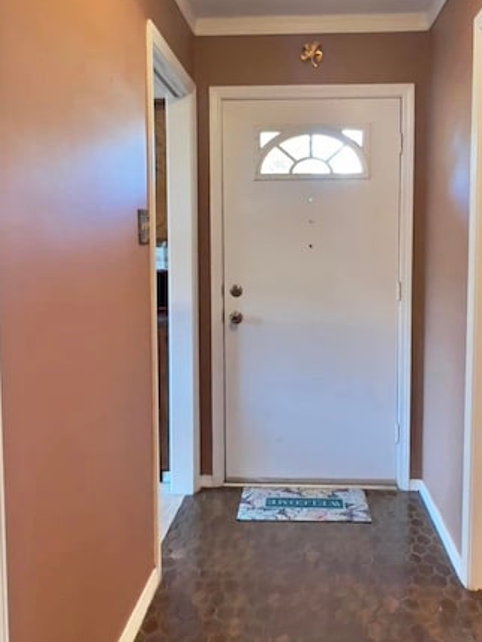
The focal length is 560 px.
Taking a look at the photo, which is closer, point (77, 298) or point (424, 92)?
point (77, 298)

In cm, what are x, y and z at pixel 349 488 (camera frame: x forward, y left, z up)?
(295, -58, -87)

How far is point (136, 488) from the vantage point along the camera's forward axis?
6.46ft

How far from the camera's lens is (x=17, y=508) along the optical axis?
1171 mm

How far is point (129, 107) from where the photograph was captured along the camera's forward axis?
1.77 meters

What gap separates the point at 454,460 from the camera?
2.30 meters

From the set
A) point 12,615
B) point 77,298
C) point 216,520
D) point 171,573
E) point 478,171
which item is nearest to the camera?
point 12,615

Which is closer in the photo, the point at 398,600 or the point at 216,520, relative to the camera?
the point at 398,600

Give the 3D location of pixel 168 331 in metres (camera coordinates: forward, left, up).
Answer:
(2.95, 0.37, -0.05)

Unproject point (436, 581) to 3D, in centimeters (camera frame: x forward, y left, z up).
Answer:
(216, -75, -99)

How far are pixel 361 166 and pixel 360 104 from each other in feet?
1.02

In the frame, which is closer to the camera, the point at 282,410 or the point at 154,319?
the point at 154,319

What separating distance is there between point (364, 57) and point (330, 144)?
0.46 m

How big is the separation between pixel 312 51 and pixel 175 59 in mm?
749

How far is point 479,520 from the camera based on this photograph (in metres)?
2.06

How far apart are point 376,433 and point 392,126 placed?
157 cm

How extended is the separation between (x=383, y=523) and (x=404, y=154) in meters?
1.77

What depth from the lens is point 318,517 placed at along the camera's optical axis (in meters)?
2.68

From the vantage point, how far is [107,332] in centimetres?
164

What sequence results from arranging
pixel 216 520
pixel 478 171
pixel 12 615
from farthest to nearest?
pixel 216 520, pixel 478 171, pixel 12 615

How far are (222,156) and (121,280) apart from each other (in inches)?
52.0

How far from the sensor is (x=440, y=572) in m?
2.21

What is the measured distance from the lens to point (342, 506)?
9.07 ft
